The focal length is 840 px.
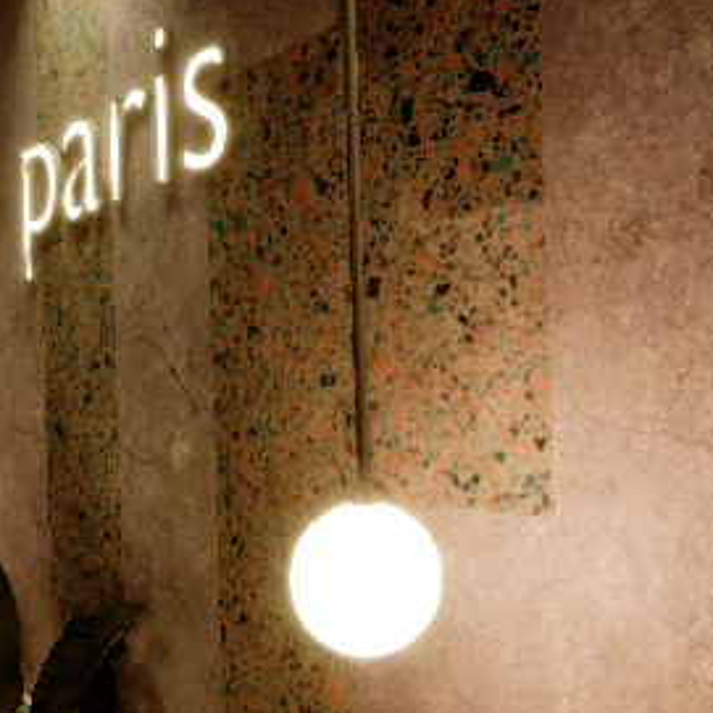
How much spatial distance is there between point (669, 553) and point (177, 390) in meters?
1.40

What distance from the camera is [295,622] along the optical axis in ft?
6.19

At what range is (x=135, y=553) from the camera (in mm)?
2414

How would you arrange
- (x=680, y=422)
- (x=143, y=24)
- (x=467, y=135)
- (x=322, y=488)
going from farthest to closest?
(x=143, y=24), (x=322, y=488), (x=467, y=135), (x=680, y=422)

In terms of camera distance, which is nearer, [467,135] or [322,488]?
[467,135]

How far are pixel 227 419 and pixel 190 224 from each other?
52cm

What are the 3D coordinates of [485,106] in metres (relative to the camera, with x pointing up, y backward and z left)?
(0.44, -1.52, -0.23)

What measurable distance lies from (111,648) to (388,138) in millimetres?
1579

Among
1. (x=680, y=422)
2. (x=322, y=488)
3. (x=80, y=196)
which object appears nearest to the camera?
(x=680, y=422)

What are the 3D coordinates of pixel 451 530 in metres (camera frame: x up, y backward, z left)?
(-0.33, -1.56, -0.18)

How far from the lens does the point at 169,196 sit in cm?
229

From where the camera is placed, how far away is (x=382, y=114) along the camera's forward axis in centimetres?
170

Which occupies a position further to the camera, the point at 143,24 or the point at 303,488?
the point at 143,24

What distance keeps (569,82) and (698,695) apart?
98 cm

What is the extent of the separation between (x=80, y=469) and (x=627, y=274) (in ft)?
6.36

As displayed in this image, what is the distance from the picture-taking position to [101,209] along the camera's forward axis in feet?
8.36

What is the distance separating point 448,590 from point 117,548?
1289 millimetres

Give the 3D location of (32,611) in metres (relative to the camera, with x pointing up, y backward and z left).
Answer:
(-0.90, -2.93, 1.13)

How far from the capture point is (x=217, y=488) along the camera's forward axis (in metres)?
2.12

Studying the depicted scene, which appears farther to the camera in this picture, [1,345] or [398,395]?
[1,345]

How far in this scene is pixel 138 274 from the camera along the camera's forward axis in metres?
2.41

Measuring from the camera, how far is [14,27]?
304 cm

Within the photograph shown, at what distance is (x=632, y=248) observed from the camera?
1.30m
